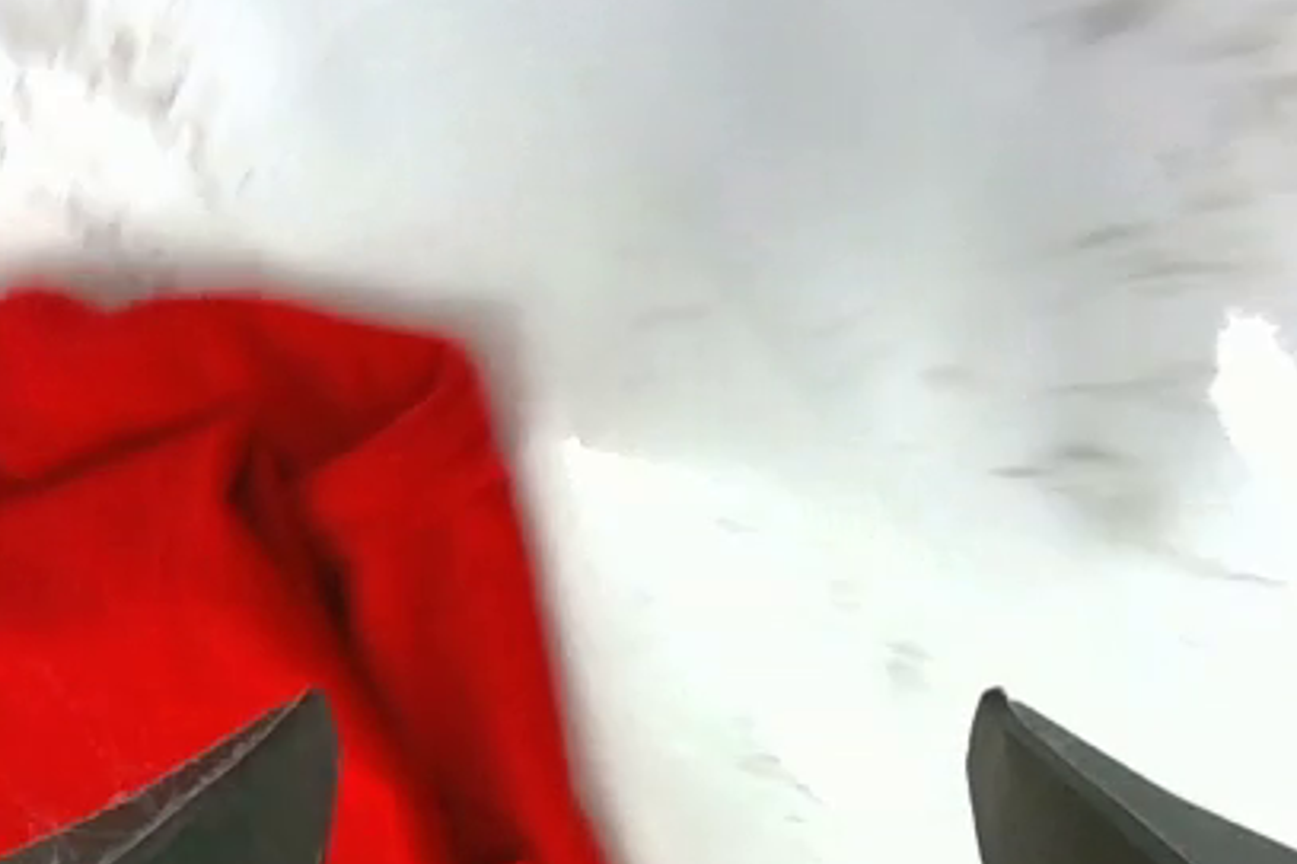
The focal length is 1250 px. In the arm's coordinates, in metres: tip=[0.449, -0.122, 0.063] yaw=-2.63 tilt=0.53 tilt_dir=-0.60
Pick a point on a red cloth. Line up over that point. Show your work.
Red cloth: pixel (135, 524)
Where the gripper would land: (734, 565)
Gap right in the image ≈ -0.102 m
Gap up in the image ≈ 0.001 m
Image right, in the arm's axes = (cos(yaw), sin(yaw)) = (cos(-2.63), sin(-2.63)) = (-0.872, -0.490)
Image up, in the arm's axes = (-sin(yaw), cos(yaw)) = (0.490, -0.872)
Move = gap right * image right + gap up * image up = -0.102 * (-0.872, -0.490) + 0.001 * (0.490, -0.872) = (0.089, 0.049) m
Goal = tip + move = (0.449, -0.122) + (0.089, 0.049) = (0.538, -0.073) m
Length of the move = sqrt(0.089^2 + 0.049^2) = 0.102 m
Lined up to begin with (within 0.02 m)? 0.102 >= 0.02, so no
